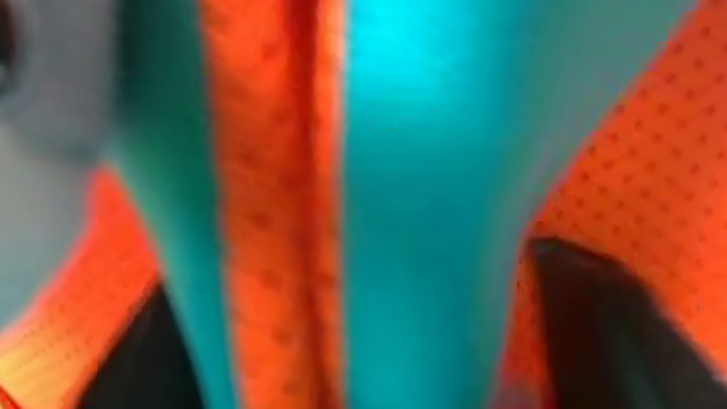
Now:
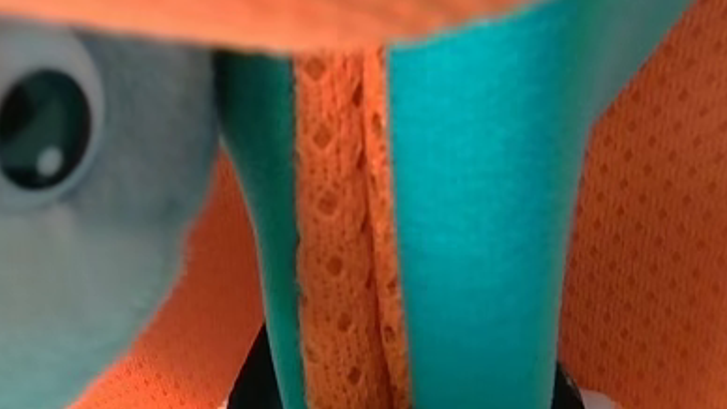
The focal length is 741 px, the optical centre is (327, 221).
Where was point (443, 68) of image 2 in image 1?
moved
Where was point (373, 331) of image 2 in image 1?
moved
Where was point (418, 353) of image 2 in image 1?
moved
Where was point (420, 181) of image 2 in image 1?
moved
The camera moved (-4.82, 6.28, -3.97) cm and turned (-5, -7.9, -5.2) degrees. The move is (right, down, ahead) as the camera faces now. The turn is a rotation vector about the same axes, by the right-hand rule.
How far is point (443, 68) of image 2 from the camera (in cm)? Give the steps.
Match in image 1: it moved, so can't triangulate
Depth by eye ≈ 5.7 cm
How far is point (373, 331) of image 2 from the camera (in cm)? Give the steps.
Match in image 1: it moved, so can't triangulate
Depth by eye ≈ 6.8 cm
